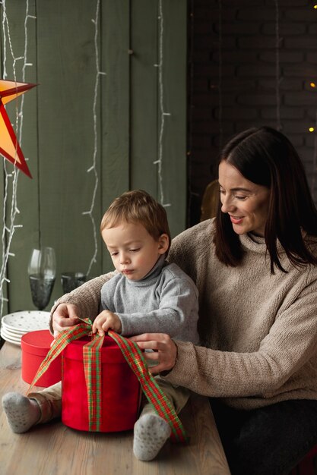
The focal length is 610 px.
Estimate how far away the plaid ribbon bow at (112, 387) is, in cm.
134.1
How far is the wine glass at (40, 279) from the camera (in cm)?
241.8
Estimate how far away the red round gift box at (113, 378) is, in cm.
135.9
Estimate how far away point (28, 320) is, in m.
2.219
